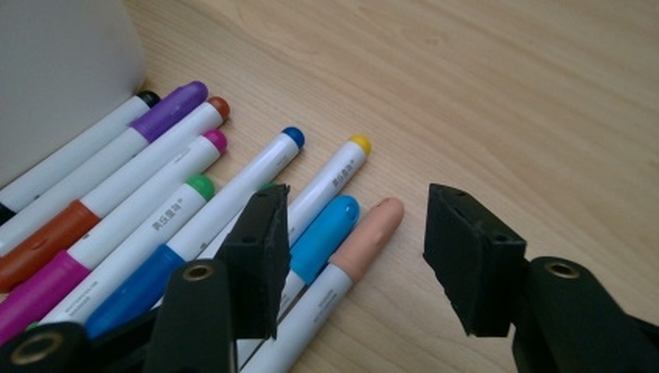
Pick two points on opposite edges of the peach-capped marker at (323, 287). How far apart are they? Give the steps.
Real size: about 1.4 cm
Edge pixels: (315, 281), (339, 300)
Size in pixels = sqrt((339 - 315)^2 + (300 - 281)^2) = 31 px
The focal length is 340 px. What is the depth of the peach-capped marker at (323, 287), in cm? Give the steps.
Distance = focal length * real size / size in pixels = 340 * 1.4 / 31 = 15.4 cm
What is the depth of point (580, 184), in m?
0.197
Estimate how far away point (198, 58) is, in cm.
22.6
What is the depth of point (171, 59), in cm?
22.4
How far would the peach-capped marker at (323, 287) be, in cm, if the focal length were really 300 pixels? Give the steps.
Distance = focal length * real size / size in pixels = 300 * 1.4 / 31 = 13.5 cm
